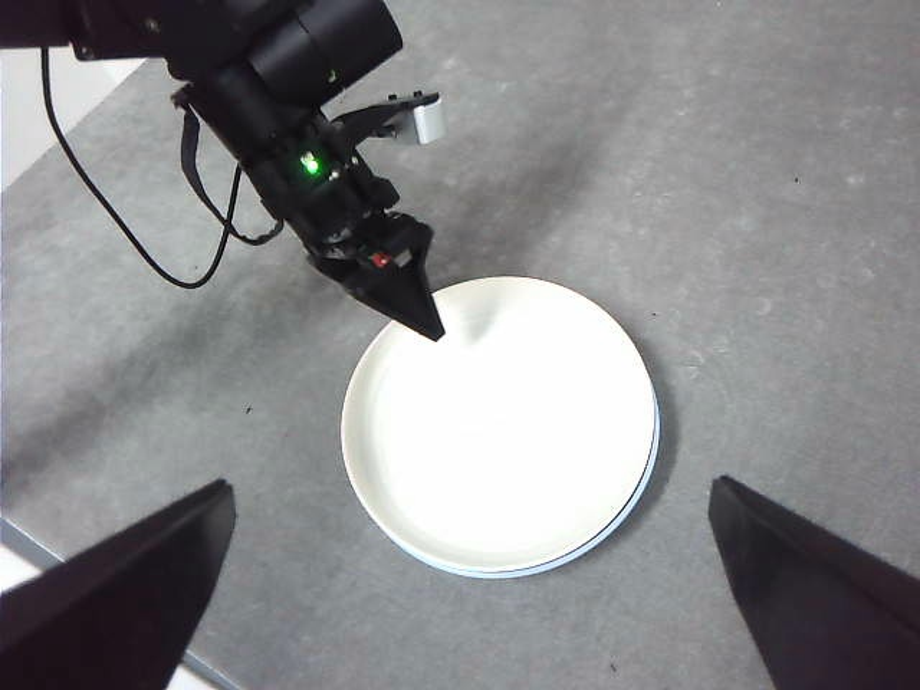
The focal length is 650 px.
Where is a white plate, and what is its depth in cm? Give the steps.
Pixel: (499, 439)
Opposite edges: (370, 514), (631, 342)
Size in pixels = √((631 − 370)² + (514 − 342)²) = 313 px
Physical size ≈ 20.0 cm
Distance from the camera = focal length × physical size / size in pixels = 650 × 20.0 / 313 = 41.5 cm
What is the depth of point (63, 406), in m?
0.539
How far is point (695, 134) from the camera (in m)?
0.561
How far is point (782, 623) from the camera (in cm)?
9.8
